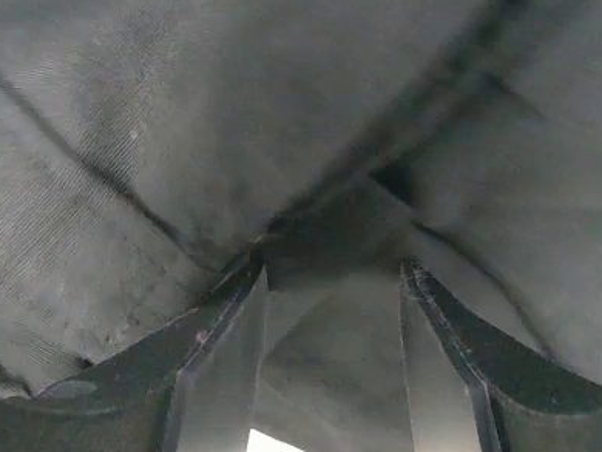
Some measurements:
Question: Compared with point [99, 350], is point [229, 286] closer to the camera? Answer yes or no.
Answer: Yes.

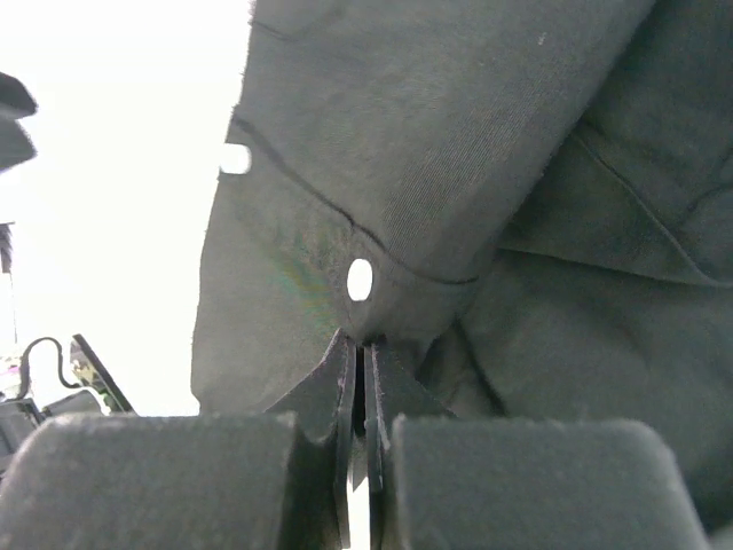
Question: Compared with point [394, 384], is point [298, 297] closer to the camera? Answer yes or no.
Answer: No.

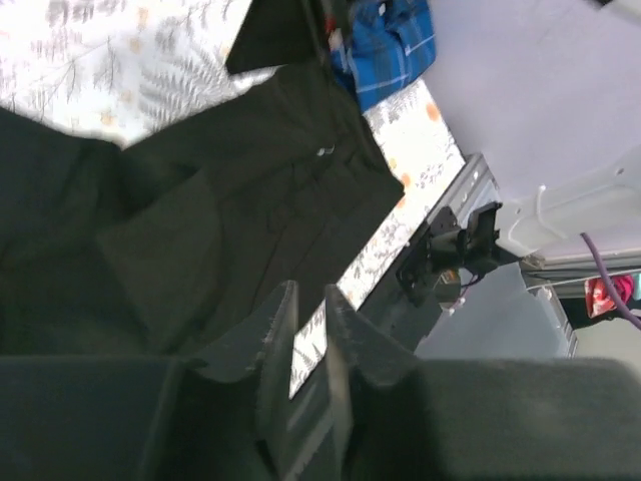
Question: Compared with point [57, 266], is point [177, 96] closer to the camera? Answer yes or no.
Answer: No.

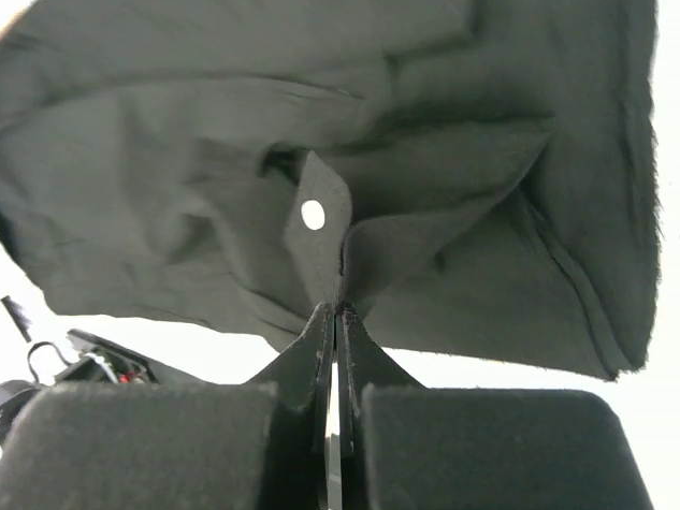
Question: Compared with point [100, 77], is point [62, 491] closer to the camera? Answer yes or no.
Answer: Yes.

